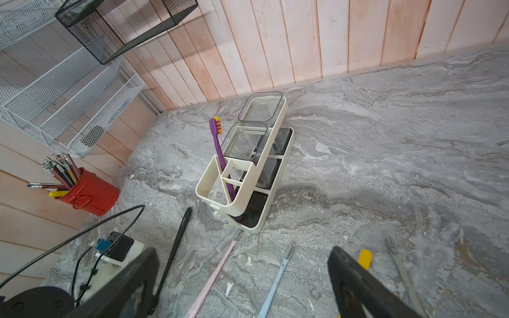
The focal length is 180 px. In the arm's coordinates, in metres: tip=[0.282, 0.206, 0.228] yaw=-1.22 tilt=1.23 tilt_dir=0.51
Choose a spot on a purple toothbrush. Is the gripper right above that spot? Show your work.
Purple toothbrush: at (219, 148)
Where the gripper would land: (311, 301)
Offset right in the image ≈ -0.083 m
Offset up in the image ≈ 0.178 m
Image right, in the arm's axes = (cos(yaw), sin(yaw)) = (cos(-1.22), sin(-1.22)) = (0.344, -0.939)
Image up, in the arm's axes = (-sin(yaw), cos(yaw)) = (0.939, 0.344)
Move = offset right * image right + offset up * image up = -0.083 * (0.344, -0.939) + 0.178 * (0.939, 0.344) = (0.139, 0.139) m
Goal = tip + move = (0.282, 0.206) + (0.139, 0.139) = (0.421, 0.345) m
Length of the move = sqrt(0.139^2 + 0.139^2) = 0.197 m
Lined up (within 0.02 m)? 0.197 >= 0.02, so no
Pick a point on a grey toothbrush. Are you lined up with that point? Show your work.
Grey toothbrush: at (399, 269)
Where the gripper would land: (311, 301)
Offset right in the image ≈ 0.115 m
Offset up in the image ≈ 0.027 m
Image right, in the arm's axes = (cos(yaw), sin(yaw)) = (cos(-1.22), sin(-1.22)) = (0.344, -0.939)
Image up, in the arm's axes = (-sin(yaw), cos(yaw)) = (0.939, 0.344)
Move = offset right * image right + offset up * image up = 0.115 * (0.344, -0.939) + 0.027 * (0.939, 0.344) = (0.065, -0.099) m
Goal = tip + move = (0.282, 0.206) + (0.065, -0.099) = (0.347, 0.107) m
Length of the move = sqrt(0.065^2 + (-0.099)^2) = 0.118 m
Lined up (within 0.02 m)? 0.118 >= 0.02, so no
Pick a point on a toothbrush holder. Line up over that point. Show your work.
Toothbrush holder: at (212, 170)
Where the gripper would land: (311, 301)
Offset right in the image ≈ -0.111 m
Offset up in the image ≈ 0.163 m
Image right, in the arm's axes = (cos(yaw), sin(yaw)) = (cos(-1.22), sin(-1.22)) = (0.344, -0.939)
Image up, in the arm's axes = (-sin(yaw), cos(yaw)) = (0.939, 0.344)
Move = offset right * image right + offset up * image up = -0.111 * (0.344, -0.939) + 0.163 * (0.939, 0.344) = (0.115, 0.160) m
Goal = tip + move = (0.282, 0.206) + (0.115, 0.160) = (0.397, 0.366) m
Length of the move = sqrt(0.115^2 + 0.160^2) = 0.197 m
Lined up already (within 0.02 m)? 0.197 >= 0.02, so no
